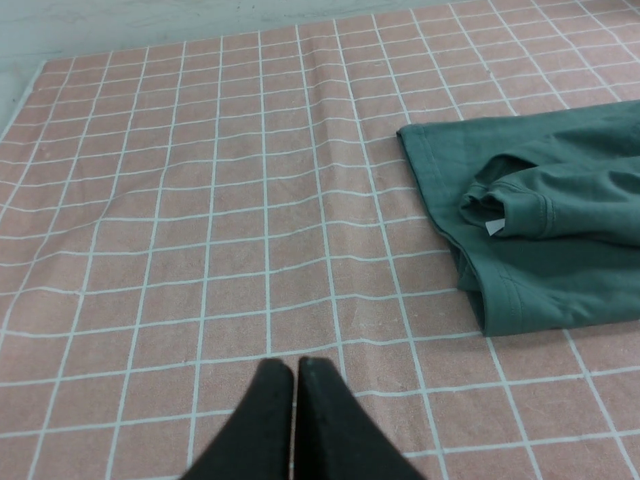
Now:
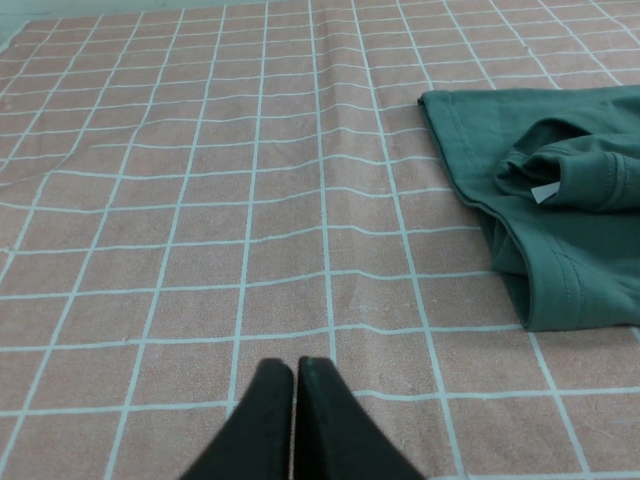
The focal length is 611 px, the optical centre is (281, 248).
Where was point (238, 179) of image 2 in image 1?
[253, 215]
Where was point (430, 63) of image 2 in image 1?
[406, 92]
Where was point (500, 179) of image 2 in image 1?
[463, 209]
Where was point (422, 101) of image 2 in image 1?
[400, 134]
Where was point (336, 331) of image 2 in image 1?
[343, 346]
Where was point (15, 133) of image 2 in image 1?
[59, 181]
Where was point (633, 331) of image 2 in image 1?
[564, 332]
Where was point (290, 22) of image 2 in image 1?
[281, 52]
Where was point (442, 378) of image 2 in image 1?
[423, 377]
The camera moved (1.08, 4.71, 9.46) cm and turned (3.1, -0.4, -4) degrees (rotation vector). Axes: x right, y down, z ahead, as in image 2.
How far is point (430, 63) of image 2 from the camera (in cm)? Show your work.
Match in image 1: (406, 92)
Lens distortion: small
With the camera's turn undone = (406, 92) rotated by (-3.1, 0.4, 4) degrees = (418, 136)
Parallax in y = 136 - 63 = 73 px
Pixels from centre = 136 - 248 = -112 px
Depth = (focal length * move down - pixels from centre * move ahead) / parallax = (611 * 4.71 - (-112) * 9.46) / 73 = (2877.81 - (-1059.52)) / 73 = 3937.33 / 73 = 53.9 cm
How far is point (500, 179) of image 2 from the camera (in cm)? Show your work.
Match in image 1: (463, 209)
Lens distortion: small
With the camera's turn undone = (463, 209) rotated by (-3.1, 0.4, 4) degrees = (469, 255)
Parallax in y = 255 - 179 = 76 px
Pixels from centre = 255 - 248 = 7 px
Depth = (focal length * move down - pixels from centre * move ahead) / parallax = (611 * 4.71 - 7 * 9.46) / 76 = (2877.81 - 66.22) / 76 = 2811.59 / 76 = 37.0 cm
